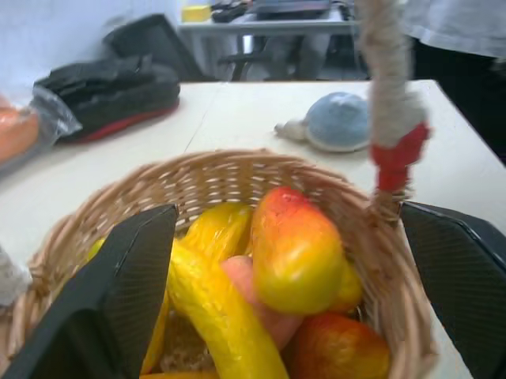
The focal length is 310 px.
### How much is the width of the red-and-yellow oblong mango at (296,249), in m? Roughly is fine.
0.05 meters.

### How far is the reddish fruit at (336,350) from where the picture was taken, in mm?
149 millimeters.

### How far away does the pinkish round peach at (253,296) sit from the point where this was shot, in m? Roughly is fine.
0.16 meters.

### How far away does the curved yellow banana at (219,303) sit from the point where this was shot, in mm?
147 millimeters.

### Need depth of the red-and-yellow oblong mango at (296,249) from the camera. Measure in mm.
152 millimeters.

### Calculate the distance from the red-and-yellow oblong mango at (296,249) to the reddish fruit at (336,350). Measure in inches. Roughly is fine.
2 inches.

